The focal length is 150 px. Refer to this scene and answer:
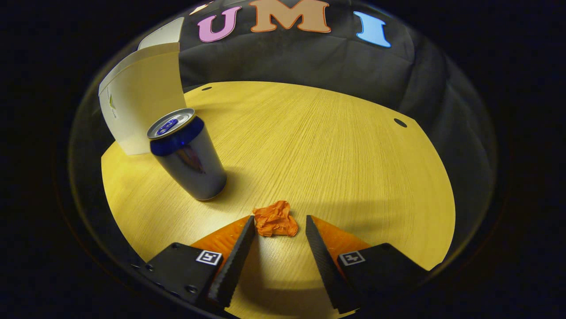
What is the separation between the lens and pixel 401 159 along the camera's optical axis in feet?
0.657

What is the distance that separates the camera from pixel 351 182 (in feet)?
0.555

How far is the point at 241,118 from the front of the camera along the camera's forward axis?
0.268 meters

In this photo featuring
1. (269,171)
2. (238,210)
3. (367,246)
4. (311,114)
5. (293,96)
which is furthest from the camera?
(293,96)

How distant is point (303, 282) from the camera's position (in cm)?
9.6

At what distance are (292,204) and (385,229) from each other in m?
0.119

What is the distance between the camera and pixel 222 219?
5.48 inches

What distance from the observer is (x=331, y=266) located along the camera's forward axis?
0.063m

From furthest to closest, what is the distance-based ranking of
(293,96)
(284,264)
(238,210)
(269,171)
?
(293,96)
(269,171)
(238,210)
(284,264)

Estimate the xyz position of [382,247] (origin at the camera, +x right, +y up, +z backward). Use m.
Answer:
(0.066, -0.053, -0.064)

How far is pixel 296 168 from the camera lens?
0.184 m

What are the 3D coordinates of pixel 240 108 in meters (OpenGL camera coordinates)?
(-0.093, 0.174, -0.303)

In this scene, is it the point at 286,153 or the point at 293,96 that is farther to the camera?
the point at 293,96

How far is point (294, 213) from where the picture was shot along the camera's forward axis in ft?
0.474

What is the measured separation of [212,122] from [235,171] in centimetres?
16.6

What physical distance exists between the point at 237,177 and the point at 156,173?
0.155 m

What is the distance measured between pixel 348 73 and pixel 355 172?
515 millimetres

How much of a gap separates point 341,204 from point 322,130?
0.155 metres

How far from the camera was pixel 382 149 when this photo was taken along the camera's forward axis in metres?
0.215

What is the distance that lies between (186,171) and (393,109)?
732 mm

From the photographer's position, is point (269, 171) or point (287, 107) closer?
point (269, 171)

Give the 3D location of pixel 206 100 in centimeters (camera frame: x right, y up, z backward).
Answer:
(-23.6, 26.5, -36.7)

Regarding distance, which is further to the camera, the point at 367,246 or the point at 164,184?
the point at 164,184
